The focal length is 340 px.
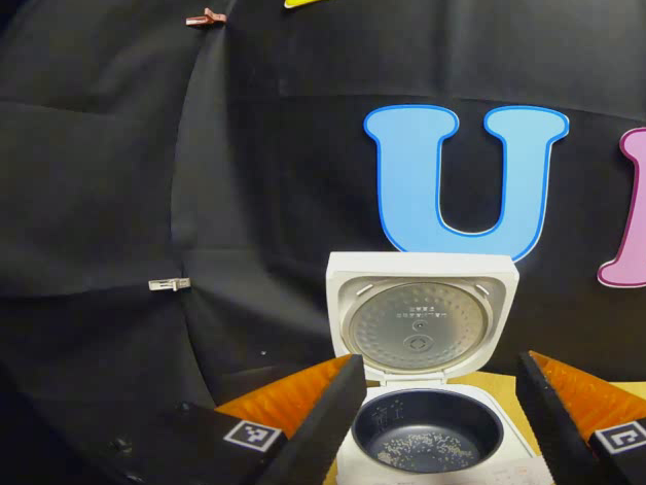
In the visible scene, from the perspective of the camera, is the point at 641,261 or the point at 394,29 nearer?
the point at 641,261

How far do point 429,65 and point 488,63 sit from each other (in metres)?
0.10

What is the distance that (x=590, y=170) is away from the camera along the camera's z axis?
1.116 feet

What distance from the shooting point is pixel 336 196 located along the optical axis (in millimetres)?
608

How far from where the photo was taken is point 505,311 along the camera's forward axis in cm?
37.2

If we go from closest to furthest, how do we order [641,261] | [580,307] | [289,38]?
[641,261]
[580,307]
[289,38]

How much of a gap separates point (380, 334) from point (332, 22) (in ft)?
2.03

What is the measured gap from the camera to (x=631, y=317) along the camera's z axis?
1.228 ft

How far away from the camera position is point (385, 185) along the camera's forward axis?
1.763 ft

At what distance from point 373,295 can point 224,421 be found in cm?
31.0

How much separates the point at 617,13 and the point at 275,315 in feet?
3.31

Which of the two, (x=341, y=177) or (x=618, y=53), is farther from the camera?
(x=341, y=177)

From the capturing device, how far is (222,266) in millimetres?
798

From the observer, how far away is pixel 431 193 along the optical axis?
19.53 inches

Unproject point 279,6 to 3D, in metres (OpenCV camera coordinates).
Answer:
(-0.161, -0.576, 0.567)

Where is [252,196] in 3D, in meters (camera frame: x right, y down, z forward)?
(-0.164, -0.112, 0.734)

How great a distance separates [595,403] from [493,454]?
12.19 inches

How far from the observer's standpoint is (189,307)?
30.77 inches

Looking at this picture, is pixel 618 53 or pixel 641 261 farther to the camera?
pixel 641 261

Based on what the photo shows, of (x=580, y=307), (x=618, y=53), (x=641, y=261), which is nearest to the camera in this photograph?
(x=618, y=53)

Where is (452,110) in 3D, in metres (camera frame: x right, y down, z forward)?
(0.185, -0.228, 0.433)

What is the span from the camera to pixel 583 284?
40.6cm

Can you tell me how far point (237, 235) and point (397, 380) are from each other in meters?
0.52
